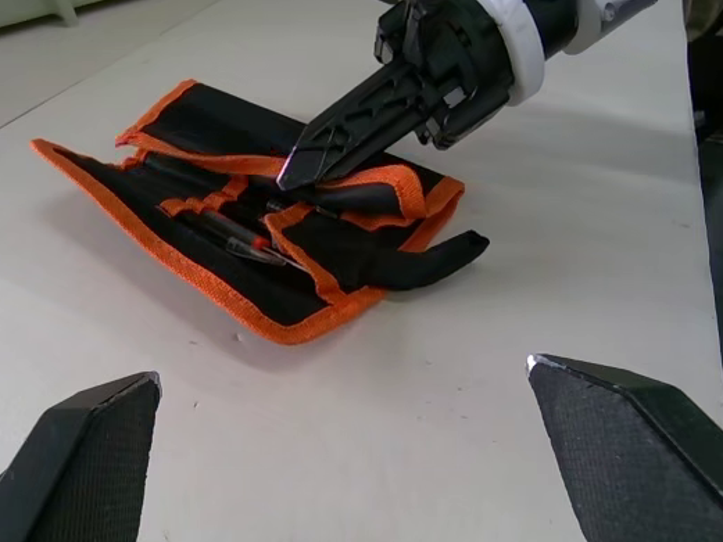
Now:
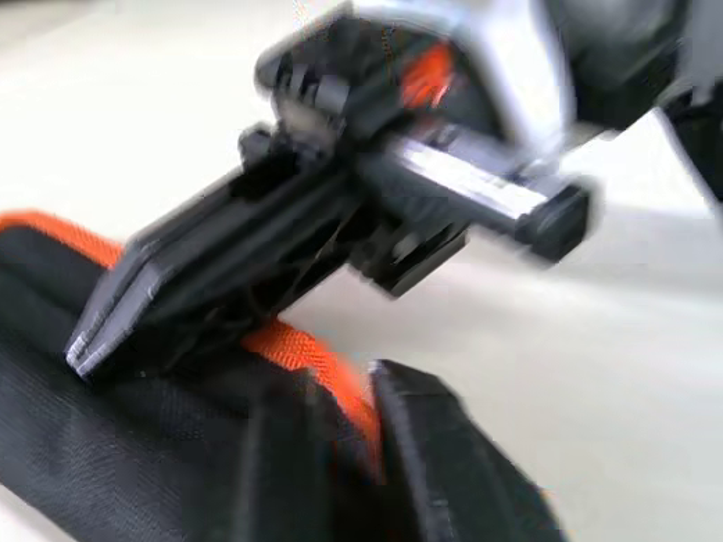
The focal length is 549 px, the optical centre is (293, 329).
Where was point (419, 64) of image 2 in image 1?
out of view
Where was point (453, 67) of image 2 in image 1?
out of view
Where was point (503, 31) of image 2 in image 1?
out of view
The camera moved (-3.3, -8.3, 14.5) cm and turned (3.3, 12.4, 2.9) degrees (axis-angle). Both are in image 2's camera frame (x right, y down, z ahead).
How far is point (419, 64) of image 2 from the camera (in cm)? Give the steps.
Match in image 1: out of view, so can't triangulate
Depth by eye ≈ 11.3 cm
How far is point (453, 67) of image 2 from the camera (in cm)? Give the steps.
Match in image 1: out of view, so can't triangulate
Depth by eye ≈ 11.7 cm
